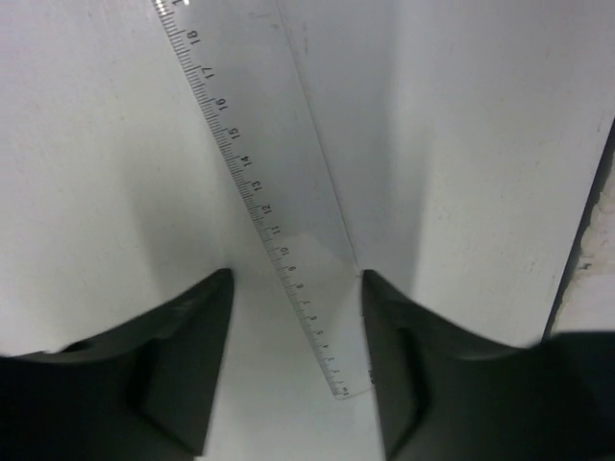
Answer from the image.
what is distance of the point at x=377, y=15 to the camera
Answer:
11.0 cm
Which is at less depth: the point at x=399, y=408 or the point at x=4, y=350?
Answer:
the point at x=399, y=408
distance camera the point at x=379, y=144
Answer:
13.0 cm
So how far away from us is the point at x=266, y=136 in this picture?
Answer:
12.3 cm
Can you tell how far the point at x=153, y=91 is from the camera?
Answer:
11.1 cm
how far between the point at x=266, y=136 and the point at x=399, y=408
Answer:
8.8 cm
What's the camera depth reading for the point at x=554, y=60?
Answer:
12.5 cm
